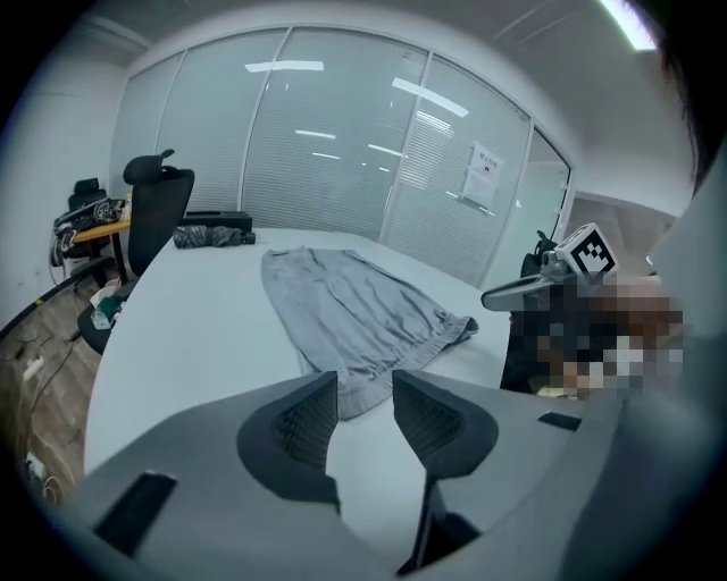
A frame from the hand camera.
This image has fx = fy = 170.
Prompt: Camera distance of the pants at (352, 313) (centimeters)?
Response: around 29 centimeters

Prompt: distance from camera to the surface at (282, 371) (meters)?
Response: around 0.17 meters

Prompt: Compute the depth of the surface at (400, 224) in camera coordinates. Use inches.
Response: around 48 inches

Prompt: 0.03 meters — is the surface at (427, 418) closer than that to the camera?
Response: no

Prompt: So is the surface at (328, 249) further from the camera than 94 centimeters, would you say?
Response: no

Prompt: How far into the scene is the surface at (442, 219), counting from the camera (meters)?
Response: around 1.21 meters

